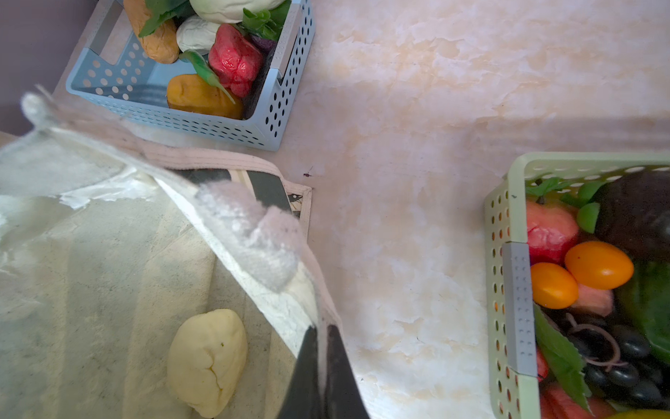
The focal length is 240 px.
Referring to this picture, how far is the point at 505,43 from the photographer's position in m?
0.302

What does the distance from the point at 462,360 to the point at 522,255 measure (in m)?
0.122

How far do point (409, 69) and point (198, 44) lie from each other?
29.3 cm

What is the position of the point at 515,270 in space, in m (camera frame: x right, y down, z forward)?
(0.126, 0.040, 0.178)

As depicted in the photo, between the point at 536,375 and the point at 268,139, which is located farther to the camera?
the point at 268,139

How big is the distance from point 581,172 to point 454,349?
7.01 inches

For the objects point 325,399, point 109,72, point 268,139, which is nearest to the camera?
point 325,399

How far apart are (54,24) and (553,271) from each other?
871 mm

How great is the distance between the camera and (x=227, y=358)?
0.717 feet

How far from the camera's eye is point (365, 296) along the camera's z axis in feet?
0.873

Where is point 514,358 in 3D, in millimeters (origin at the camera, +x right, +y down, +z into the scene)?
(119, 93, 171)

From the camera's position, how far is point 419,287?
0.260m

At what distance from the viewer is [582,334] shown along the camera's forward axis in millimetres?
193

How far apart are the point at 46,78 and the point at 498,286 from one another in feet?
2.705

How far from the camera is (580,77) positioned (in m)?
0.280

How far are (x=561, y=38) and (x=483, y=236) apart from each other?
9.55 inches

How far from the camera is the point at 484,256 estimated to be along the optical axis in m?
0.257

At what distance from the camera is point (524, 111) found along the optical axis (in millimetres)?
282

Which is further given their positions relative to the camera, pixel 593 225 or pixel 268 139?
pixel 268 139

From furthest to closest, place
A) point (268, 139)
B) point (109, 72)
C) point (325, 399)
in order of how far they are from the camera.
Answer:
1. point (109, 72)
2. point (268, 139)
3. point (325, 399)

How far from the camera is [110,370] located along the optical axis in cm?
19.5

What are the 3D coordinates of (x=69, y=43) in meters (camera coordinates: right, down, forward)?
(-0.562, -0.329, 0.469)

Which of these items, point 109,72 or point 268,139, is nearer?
point 268,139
